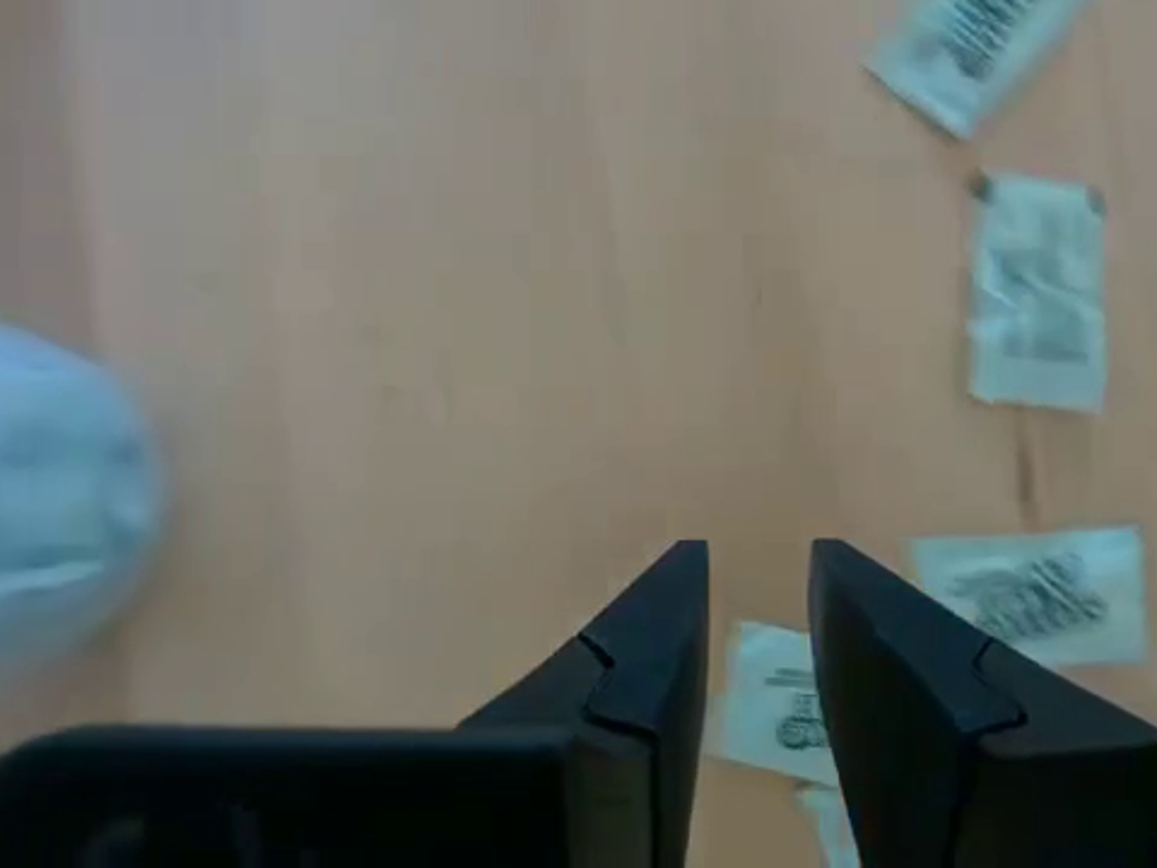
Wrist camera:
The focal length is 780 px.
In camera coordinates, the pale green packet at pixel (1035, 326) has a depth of 19.9 centimeters.
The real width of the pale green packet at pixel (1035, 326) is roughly 3.3 centimeters.
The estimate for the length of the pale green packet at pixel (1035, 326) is 5.9 centimeters.
